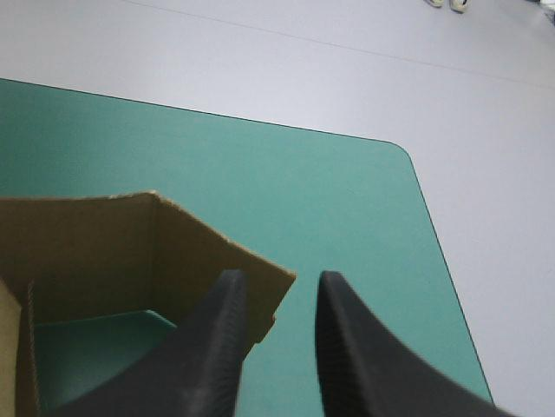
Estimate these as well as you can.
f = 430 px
Is it point column 131, row 15 or point column 156, row 103 that's farther from the camera?
point column 131, row 15
Estimate depth: point column 259, row 139. No need to be exact. Write numbers in words.
fifty-nine centimetres
How far back from the lens is point column 481, row 123? No need to be exact. Write numbers in words.
seventy-seven centimetres
what depth is point column 274, row 104 at
No need to be exact. Write numbers in words.
sixty-six centimetres
If you stretched a string from point column 127, row 328 straight to point column 259, row 139, how long would it be? No need to be exact. Write numbers in words.
thirty-one centimetres
Point column 127, row 328 is how far from the camera? No need to be exact. Write numbers in words.
thirty-eight centimetres
